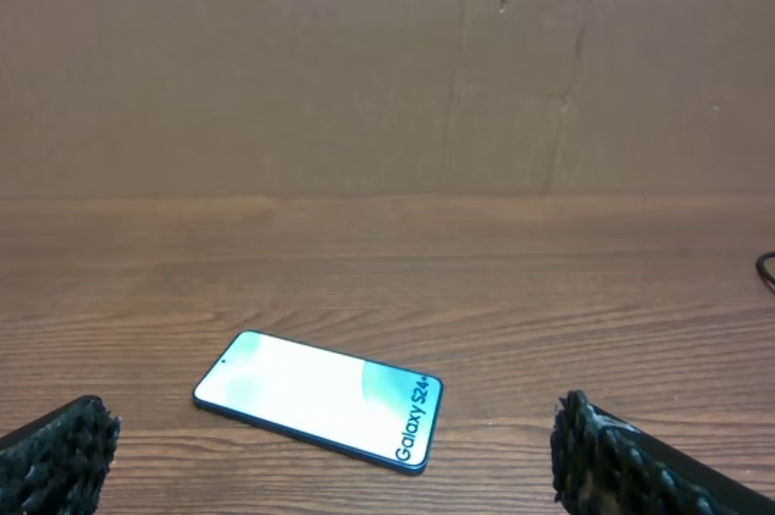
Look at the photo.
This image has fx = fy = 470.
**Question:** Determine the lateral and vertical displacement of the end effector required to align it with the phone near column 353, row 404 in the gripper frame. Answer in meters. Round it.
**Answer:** 0.01m right; 0.15m down.

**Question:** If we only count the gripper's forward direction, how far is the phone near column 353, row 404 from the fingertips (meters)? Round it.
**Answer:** Roughly 0.16m.

